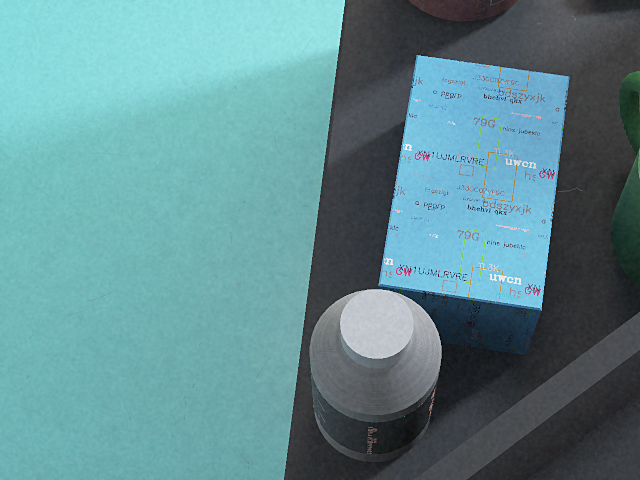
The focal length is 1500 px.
Which one is farther, camera-wise: the box at [476, 199] or the point at [105, 392]? point at [105, 392]
Find the distance between the bottle at [374, 374] and the camera. Report lengths in cm. A rough figure will do. 62
Give me the range from the camera to the point at [119, 218]. Report lengths in cm. A rough figure will do. 152
nearer the camera? the point at [501, 325] or the point at [304, 13] point at [501, 325]
what depth is the point at [525, 332] at
Report lengths in cm. A rough figure will do. 69
